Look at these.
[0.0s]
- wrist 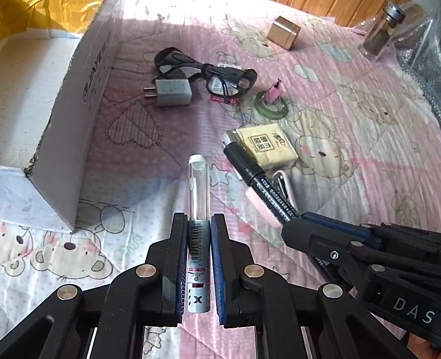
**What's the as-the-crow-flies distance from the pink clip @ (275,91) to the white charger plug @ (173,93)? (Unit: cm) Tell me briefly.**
Roughly 13.4 centimetres.

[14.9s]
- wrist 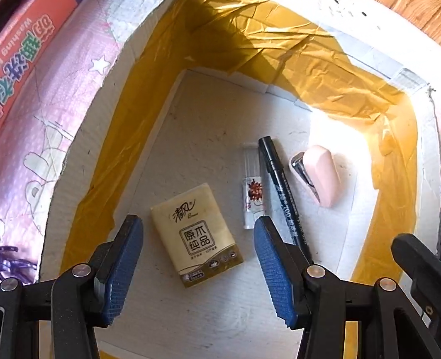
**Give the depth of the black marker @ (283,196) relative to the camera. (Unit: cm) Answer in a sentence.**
Its depth is about 23.0 centimetres.

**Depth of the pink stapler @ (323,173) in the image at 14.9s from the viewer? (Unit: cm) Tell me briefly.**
About 21.3 centimetres from the camera.

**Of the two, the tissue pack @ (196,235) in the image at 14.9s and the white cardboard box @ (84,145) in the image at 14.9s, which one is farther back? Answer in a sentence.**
The tissue pack is more distant.

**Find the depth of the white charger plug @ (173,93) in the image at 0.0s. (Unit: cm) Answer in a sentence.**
I'd estimate 28.8 centimetres.

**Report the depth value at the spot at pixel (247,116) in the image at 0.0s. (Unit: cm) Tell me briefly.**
Approximately 33.0 centimetres.

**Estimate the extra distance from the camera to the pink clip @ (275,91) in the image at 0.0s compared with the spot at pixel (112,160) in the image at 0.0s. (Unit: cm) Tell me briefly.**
Estimated 7.4 centimetres.

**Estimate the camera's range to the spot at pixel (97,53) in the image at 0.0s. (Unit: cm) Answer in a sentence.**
The depth is 20.3 centimetres.

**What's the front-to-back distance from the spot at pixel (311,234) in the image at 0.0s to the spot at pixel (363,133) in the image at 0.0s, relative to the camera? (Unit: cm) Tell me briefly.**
Around 24.6 centimetres deeper.

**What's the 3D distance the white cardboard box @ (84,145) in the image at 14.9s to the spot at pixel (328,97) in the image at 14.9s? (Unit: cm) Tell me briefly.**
Estimated: 22.1 centimetres.

